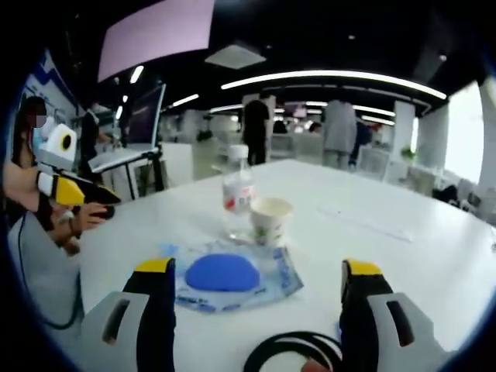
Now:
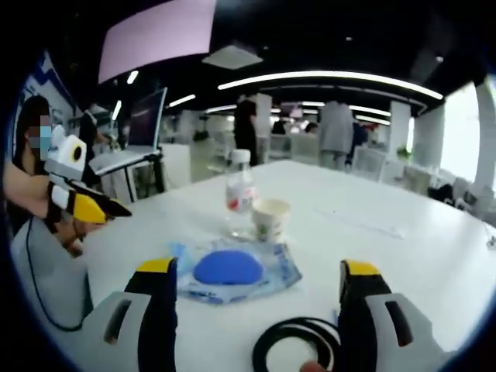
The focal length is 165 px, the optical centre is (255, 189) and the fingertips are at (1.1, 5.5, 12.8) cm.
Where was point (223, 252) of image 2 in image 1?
[218, 255]
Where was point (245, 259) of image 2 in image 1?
[241, 263]
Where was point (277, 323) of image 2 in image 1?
[274, 336]
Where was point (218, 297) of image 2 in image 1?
[210, 305]
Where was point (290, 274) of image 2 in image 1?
[290, 282]
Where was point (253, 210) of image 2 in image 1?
[252, 211]
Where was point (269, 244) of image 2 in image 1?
[268, 248]
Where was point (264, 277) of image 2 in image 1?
[261, 284]
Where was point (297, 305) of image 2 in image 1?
[297, 317]
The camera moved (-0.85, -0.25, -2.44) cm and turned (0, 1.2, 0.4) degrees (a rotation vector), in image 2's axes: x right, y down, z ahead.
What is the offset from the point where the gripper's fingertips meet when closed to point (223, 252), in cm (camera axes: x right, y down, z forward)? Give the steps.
Match in image 1: (218, 255)
Lens distortion: small
Corrected for the turn = (218, 255) rotated by (0, -1.2, -0.4) degrees = (215, 256)
Parallax in x = 215 - 223 = -8 px, too small to triangulate
Depth ≈ 27.5 cm
Right of the camera ≈ -5.8 cm
Down from the camera ≈ 11.3 cm
From the fingertips = (right, down, depth) - fingertips = (-5.8, 11.3, 27.5) - (1.1, 5.5, 12.8) = (-6.9, 5.8, 14.7) cm
Would closing now pinch that exact spot? no
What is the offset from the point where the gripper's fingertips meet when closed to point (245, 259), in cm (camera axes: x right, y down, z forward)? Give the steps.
Match in image 1: (241, 263)
Lens distortion: small
Corrected for the turn = (241, 263) rotated by (0, -1.2, -0.4) degrees = (238, 263)
Parallax in x = 238 - 245 = -7 px, too small to triangulate
Depth ≈ 26.3 cm
Right of the camera ≈ -1.8 cm
Down from the camera ≈ 12.0 cm
From the fingertips = (right, down, depth) - fingertips = (-1.8, 12.0, 26.3) - (1.1, 5.5, 12.8) = (-2.9, 6.5, 13.5) cm
Would closing now pinch that exact spot? no
